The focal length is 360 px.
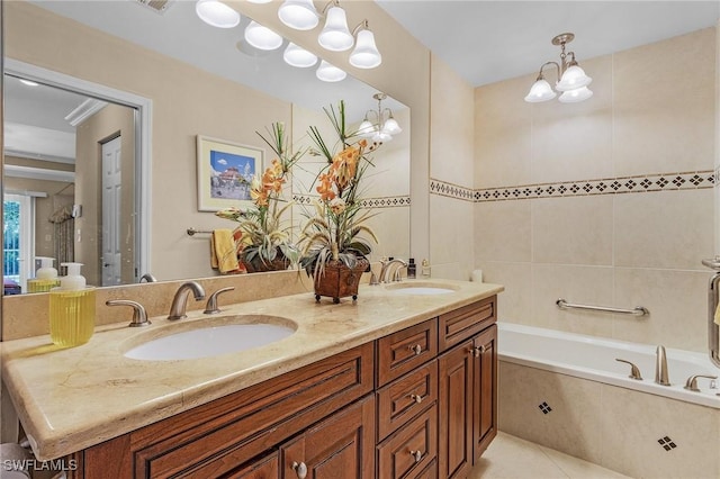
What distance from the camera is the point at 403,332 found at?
115cm

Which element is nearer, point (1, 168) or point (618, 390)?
point (1, 168)

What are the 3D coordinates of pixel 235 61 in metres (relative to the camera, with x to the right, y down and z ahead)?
(-0.47, -0.67, 1.35)

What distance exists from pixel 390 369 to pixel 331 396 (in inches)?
10.6

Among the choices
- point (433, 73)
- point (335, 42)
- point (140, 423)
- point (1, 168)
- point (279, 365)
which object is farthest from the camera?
point (433, 73)

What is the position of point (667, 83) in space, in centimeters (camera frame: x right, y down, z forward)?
(192, -97, 223)

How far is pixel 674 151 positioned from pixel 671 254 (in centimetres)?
64

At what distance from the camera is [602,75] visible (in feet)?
8.05

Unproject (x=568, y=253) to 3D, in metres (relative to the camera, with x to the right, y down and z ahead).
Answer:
(1.52, 0.10, 2.60)

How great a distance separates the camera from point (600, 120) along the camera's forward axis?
2.46 m

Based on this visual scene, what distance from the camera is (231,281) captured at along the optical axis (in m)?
1.31

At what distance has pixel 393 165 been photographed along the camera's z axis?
211cm

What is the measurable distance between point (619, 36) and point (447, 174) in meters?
1.31

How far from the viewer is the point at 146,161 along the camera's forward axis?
1.11 metres

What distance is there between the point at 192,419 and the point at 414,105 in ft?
7.01

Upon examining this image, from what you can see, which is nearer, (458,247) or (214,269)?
(214,269)

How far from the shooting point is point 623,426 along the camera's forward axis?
5.94ft

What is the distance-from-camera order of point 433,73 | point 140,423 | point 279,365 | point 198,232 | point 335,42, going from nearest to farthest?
point 140,423
point 279,365
point 198,232
point 335,42
point 433,73

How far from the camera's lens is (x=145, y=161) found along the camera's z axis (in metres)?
1.10

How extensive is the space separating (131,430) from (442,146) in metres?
2.46

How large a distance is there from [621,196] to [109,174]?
2822mm

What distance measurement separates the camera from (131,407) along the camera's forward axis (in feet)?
1.73

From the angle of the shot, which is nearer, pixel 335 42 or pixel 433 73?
pixel 335 42
